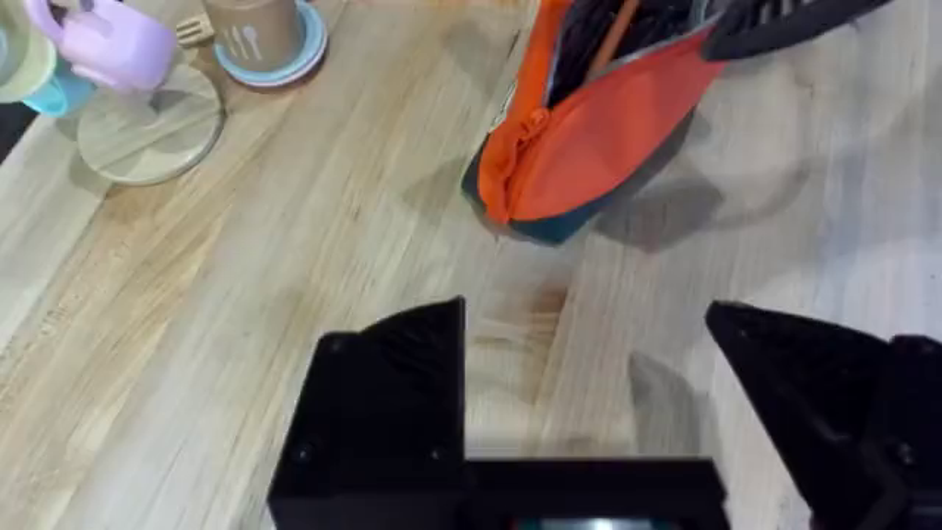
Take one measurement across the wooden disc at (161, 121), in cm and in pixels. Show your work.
True size ≈ 10.1 cm
Opposite edges: (79, 154), (219, 99)
Size in pixels = sqrt((219 - 79)^2 + (154 - 99)^2) = 150 px
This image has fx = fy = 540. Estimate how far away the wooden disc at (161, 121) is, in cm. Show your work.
Depth = focal length * true size / size in pixels = 540 * 10.1 / 150 = 36.4 cm
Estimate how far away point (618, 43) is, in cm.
35.0
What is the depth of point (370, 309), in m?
0.330
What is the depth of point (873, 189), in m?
0.344
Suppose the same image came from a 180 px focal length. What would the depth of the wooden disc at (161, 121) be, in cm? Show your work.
Depth = focal length * true size / size in pixels = 180 * 10.1 / 150 = 12.1 cm
